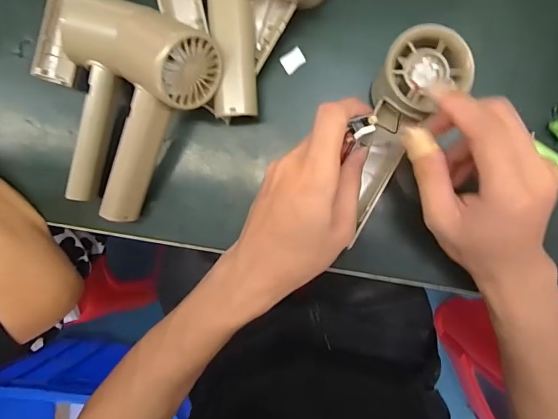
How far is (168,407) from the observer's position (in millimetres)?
333

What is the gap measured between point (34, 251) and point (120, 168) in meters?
0.100

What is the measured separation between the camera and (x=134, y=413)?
0.314 metres

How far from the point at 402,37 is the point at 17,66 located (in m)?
0.324

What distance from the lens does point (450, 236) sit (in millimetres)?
245

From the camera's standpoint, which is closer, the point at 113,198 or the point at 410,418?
the point at 113,198

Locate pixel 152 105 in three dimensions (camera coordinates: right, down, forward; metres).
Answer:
(-0.093, -0.077, 0.292)

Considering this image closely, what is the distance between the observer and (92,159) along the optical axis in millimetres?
318

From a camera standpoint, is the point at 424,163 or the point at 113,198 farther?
the point at 113,198

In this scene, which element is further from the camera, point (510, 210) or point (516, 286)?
point (516, 286)

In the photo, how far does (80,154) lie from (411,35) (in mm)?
258

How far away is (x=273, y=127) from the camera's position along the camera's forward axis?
0.329 meters

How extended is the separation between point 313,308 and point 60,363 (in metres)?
0.815

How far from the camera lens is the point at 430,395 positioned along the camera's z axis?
1.608 ft

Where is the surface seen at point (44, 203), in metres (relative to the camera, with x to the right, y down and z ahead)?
(-0.207, -0.006, 0.357)

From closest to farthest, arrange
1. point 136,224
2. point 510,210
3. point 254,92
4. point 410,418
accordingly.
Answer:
point 510,210, point 254,92, point 136,224, point 410,418

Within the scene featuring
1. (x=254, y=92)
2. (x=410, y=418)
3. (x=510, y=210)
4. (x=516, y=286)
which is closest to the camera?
(x=510, y=210)

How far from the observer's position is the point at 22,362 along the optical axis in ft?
3.095

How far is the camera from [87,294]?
0.746 meters

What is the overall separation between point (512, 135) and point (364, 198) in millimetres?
104

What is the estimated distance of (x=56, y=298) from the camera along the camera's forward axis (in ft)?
1.096

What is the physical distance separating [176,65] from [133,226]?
143mm

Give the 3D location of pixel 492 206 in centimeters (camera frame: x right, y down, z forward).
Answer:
(11.7, -0.2, 21.6)
